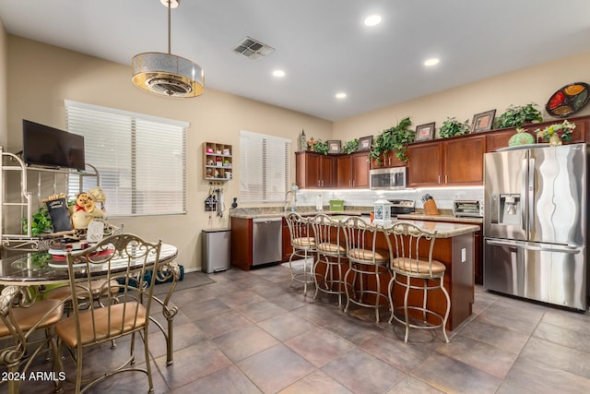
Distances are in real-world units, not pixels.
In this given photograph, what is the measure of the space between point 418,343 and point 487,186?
2401 mm

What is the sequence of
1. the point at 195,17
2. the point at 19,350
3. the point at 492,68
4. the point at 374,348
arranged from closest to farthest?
the point at 19,350
the point at 374,348
the point at 195,17
the point at 492,68

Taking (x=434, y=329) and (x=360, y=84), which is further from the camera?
(x=360, y=84)

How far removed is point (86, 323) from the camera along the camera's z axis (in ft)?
5.58

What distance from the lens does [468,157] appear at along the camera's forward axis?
14.2 feet

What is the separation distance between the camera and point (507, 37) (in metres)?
3.22

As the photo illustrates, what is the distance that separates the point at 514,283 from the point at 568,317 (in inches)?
22.6

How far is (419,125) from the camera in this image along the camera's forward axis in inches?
202

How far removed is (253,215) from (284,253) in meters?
0.96

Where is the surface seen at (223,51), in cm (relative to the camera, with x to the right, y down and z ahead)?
(-91, -186, 353)

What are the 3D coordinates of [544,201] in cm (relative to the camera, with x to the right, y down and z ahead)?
(289, 5, 320)

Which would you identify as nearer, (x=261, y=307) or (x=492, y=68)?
(x=261, y=307)

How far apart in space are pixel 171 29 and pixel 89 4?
730 millimetres

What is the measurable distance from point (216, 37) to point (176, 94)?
123 cm

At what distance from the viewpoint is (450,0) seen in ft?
8.57

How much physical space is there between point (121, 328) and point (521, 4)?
4.30 m

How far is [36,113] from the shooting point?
3330mm

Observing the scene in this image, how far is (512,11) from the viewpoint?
9.07ft

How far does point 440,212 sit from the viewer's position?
16.2 feet

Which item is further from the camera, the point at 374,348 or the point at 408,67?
the point at 408,67

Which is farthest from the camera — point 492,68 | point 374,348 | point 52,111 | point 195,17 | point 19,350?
point 492,68

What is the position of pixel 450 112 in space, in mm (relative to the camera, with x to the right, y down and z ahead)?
(2732, -1492, 4852)

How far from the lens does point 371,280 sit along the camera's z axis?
3248 millimetres
